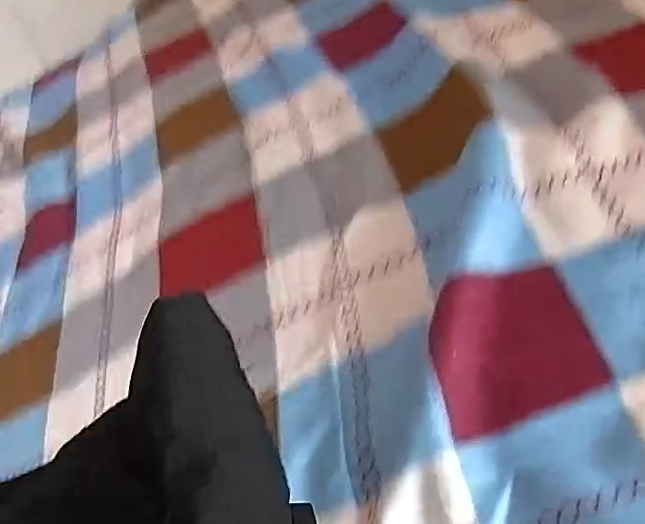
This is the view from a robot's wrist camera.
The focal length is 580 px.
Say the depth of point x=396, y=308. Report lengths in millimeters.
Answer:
268 millimeters
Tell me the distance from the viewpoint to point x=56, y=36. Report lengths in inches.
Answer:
26.0 inches
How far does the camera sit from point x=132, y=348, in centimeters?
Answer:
32.6 centimeters
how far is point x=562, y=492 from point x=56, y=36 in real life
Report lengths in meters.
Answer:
0.741 meters
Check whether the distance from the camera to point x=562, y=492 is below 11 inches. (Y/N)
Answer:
Y
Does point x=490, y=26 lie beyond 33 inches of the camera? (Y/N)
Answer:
N
